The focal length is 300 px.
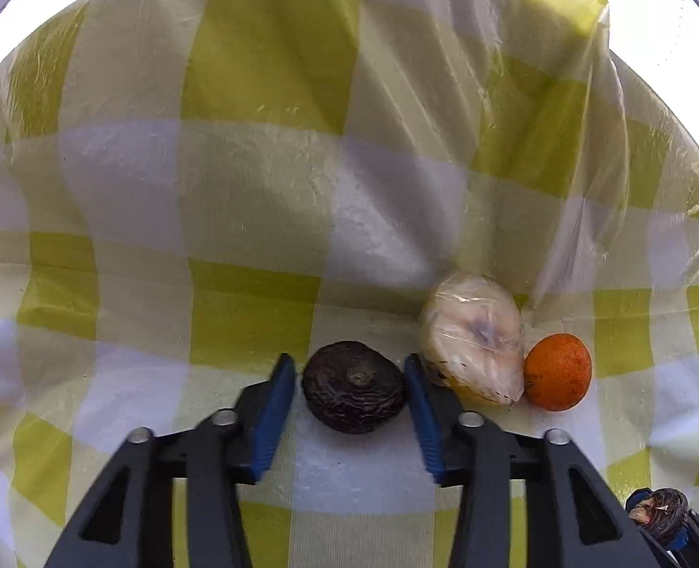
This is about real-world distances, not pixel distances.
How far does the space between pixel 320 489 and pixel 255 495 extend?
0.03m

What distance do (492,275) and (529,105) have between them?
83 millimetres

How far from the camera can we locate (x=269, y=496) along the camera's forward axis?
0.09 meters

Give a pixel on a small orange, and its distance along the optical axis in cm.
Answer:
(558, 372), 10.4 cm

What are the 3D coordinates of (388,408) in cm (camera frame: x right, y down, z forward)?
(1.4, 4.5, 9.9)

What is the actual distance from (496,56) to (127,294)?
0.19m

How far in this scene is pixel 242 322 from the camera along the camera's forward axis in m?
0.12

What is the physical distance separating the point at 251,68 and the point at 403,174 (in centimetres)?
6.5

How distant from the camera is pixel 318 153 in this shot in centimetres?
9.2

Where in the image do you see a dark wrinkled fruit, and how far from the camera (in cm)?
[354,386], 10.1 cm

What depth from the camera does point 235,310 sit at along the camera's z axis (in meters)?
0.12

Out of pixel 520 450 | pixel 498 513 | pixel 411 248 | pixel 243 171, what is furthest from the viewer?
pixel 411 248

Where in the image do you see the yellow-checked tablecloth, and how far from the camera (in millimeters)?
(254,200), 97 millimeters

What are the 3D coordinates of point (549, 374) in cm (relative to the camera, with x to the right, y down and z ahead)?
(9.0, 4.0, 10.7)

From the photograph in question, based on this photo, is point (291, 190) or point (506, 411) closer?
point (291, 190)

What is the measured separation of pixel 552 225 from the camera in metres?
0.12

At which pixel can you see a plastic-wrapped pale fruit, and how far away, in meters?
(474,335), 0.115 meters

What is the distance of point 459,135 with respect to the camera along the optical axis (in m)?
0.10

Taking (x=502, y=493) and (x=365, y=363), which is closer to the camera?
(x=502, y=493)

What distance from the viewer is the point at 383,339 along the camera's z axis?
0.14 meters

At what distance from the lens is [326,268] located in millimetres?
117
